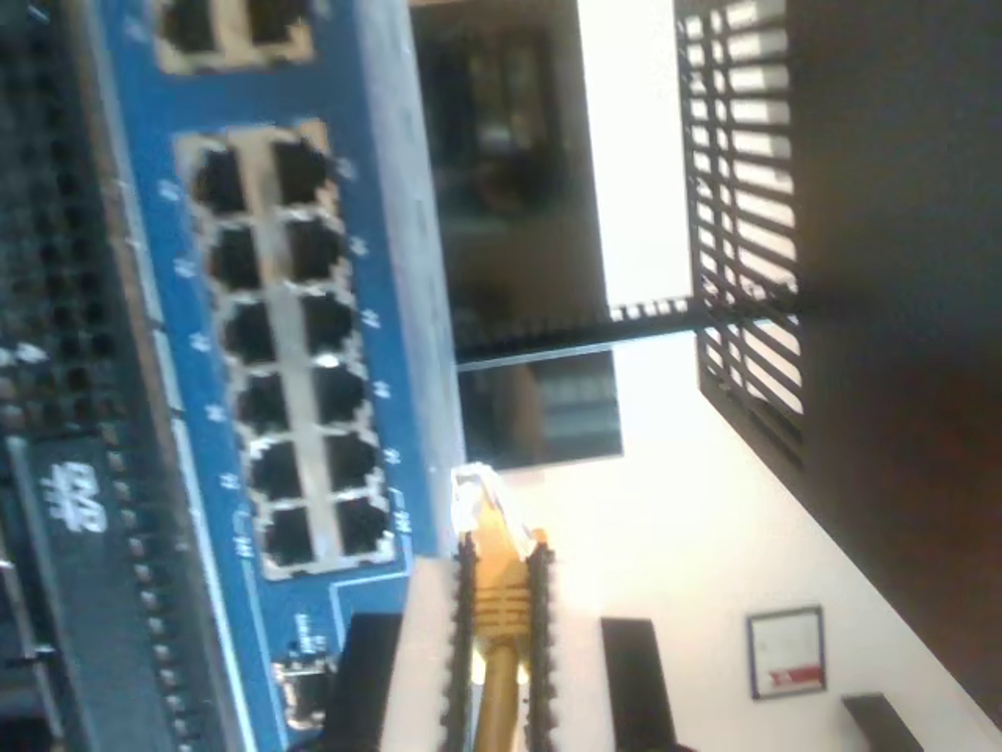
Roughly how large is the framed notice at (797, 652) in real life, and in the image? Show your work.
Physical size: about 28.4 cm
Edge pixels: (750, 656), (824, 650)
Apparent size = sqrt((824 - 750)^2 + (656 - 650)^2) = 74 px
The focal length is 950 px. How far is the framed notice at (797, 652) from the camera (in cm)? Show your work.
Depth = focal length * physical size / apparent size = 950 * 28.4 / 74 = 364.6 cm
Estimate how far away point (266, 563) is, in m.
0.191
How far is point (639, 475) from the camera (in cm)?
335.2
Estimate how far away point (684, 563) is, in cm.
347.2
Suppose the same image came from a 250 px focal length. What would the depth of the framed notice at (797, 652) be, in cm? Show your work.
Depth = focal length * physical size / apparent size = 250 * 28.4 / 74 = 95.9 cm
